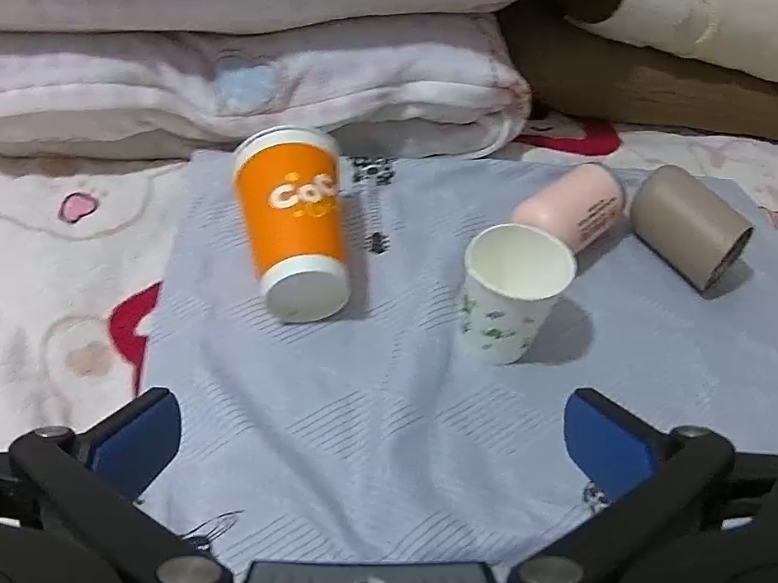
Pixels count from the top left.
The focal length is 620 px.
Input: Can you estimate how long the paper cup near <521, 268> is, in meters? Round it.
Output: 0.09
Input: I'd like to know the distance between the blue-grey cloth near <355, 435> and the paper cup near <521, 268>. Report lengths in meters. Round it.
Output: 0.16
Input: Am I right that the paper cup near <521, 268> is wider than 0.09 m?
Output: No
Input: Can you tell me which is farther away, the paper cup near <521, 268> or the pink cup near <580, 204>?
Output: pink cup
